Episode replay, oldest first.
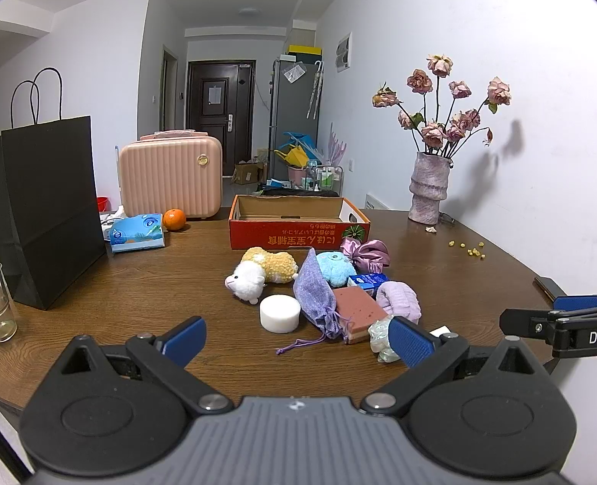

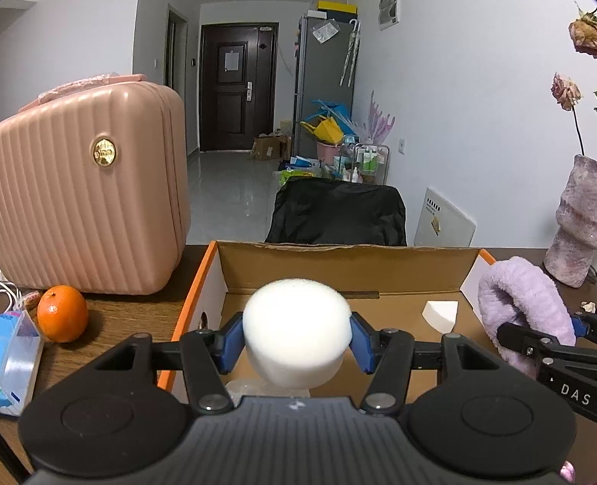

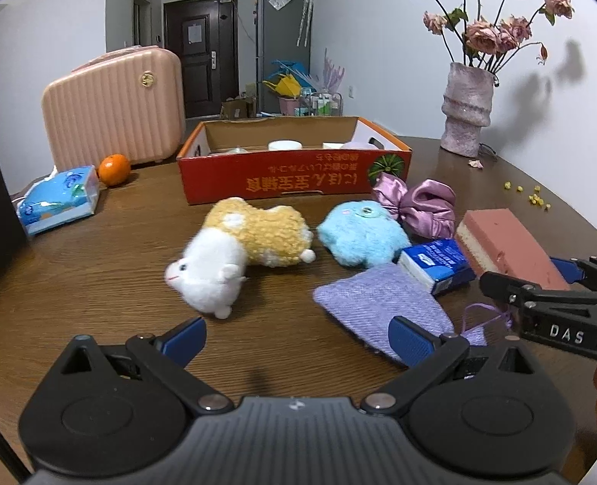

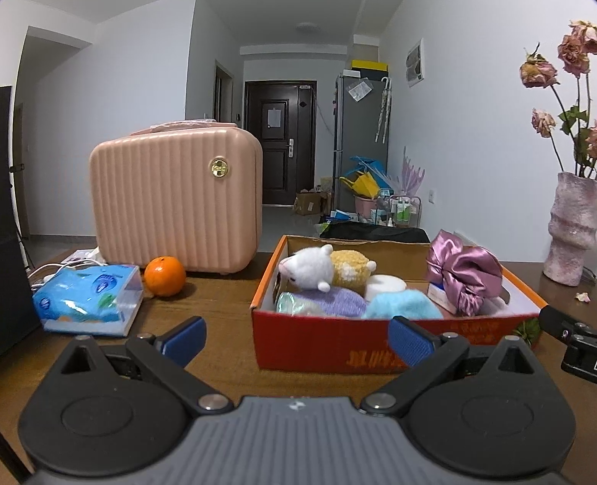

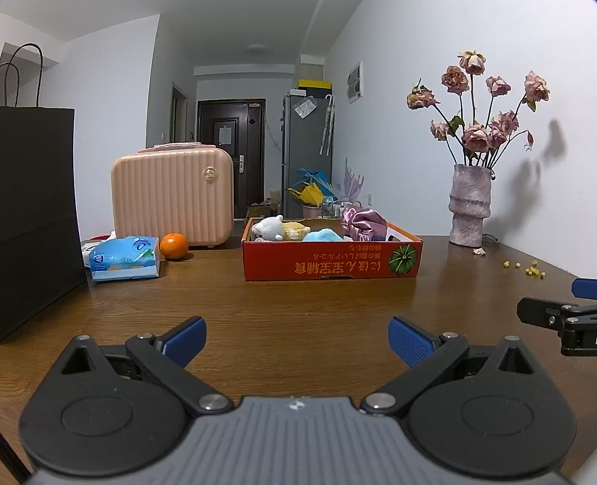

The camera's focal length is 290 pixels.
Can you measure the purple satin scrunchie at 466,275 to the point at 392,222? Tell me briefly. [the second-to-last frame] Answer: approx 178.6cm
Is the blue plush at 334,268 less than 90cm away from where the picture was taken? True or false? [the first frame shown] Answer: true
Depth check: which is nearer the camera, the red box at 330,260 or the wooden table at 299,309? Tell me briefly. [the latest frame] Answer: The wooden table is closer to the camera.
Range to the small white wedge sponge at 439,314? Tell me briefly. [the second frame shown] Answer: Depth: 28.1cm.
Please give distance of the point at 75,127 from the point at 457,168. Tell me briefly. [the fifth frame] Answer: Approximately 341.4cm.
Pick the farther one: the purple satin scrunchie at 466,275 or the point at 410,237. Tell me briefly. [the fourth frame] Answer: That would be the point at 410,237.
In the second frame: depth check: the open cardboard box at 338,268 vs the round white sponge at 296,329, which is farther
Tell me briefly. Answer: The open cardboard box, I'd say.
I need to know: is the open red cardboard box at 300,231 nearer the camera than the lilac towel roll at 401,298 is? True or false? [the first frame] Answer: false
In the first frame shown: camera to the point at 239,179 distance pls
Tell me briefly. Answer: The depth is 452.1cm.
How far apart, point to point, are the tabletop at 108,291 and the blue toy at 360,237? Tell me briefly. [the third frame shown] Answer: approx 26.4cm
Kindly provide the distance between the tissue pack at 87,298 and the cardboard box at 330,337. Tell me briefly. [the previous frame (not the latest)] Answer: 28.1cm or so.
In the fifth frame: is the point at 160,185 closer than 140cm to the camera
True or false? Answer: true
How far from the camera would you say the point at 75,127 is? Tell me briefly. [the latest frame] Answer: 222.5cm or so.
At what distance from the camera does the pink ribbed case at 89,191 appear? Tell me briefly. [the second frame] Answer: 21.9cm from the camera.
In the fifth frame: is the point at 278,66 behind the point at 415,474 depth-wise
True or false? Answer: true
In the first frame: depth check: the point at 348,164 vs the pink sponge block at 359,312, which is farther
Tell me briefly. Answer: Farther: the point at 348,164
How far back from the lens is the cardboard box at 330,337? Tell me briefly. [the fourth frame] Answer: The cardboard box at 330,337 sits about 24.0cm away.
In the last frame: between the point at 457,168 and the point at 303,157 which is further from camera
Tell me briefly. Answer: It's the point at 303,157.
